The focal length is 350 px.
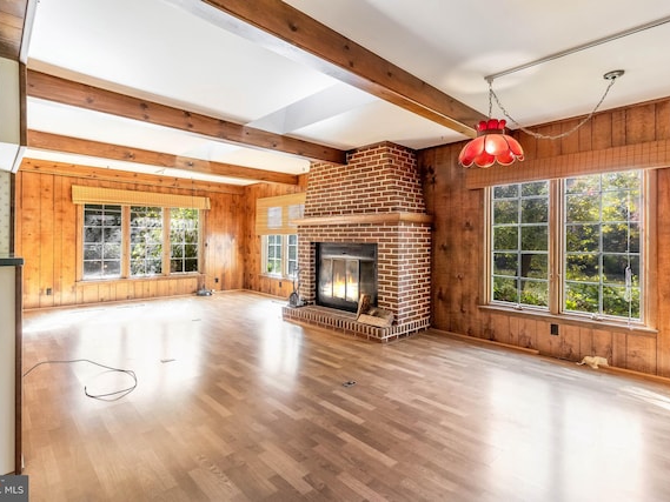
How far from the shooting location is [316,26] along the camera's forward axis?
6.97 feet

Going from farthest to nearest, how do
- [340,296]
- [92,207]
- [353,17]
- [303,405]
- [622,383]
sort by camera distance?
[92,207]
[340,296]
[622,383]
[303,405]
[353,17]

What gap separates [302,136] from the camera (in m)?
4.52

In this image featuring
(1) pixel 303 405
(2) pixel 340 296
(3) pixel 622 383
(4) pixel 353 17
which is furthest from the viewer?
(2) pixel 340 296

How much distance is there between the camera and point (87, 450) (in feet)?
6.81

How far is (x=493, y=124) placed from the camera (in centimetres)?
257

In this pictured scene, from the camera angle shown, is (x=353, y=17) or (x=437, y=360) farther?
(x=437, y=360)

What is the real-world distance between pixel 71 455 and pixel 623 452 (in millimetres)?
3301

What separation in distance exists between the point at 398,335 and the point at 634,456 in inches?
103

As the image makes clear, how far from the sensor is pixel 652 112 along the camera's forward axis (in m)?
3.41

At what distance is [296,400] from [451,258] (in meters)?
3.02

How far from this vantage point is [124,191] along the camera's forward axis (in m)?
6.97

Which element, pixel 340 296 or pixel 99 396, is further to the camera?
pixel 340 296

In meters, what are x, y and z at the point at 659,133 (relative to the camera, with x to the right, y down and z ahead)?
(3.00, -1.09, 3.37)

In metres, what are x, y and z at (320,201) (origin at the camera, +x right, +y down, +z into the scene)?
(-0.23, -0.79, 5.64)

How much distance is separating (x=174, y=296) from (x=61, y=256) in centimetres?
220

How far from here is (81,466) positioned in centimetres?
194

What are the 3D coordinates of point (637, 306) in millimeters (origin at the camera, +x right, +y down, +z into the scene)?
(2988, 547, 3602)

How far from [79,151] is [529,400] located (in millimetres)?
5876

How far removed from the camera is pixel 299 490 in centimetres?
180

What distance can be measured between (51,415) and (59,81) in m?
2.64

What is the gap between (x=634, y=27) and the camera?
2225 millimetres

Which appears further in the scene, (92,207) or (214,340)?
(92,207)
